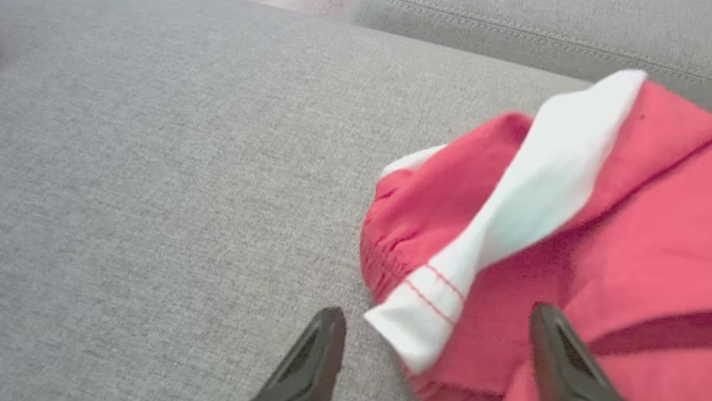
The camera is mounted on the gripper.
<question>What distance separates point (669, 161) from the camera in inches?</question>
<answer>5.5 in</answer>
<question>What distance separates point (343, 230) from the camera in inches?</question>
<answer>7.0 in</answer>
<question>What distance separates point (101, 186) from the camera in inches?</question>
<answer>7.6 in</answer>
<question>What distance separates point (480, 50) from the camera in inches?</question>
<answer>17.9 in</answer>
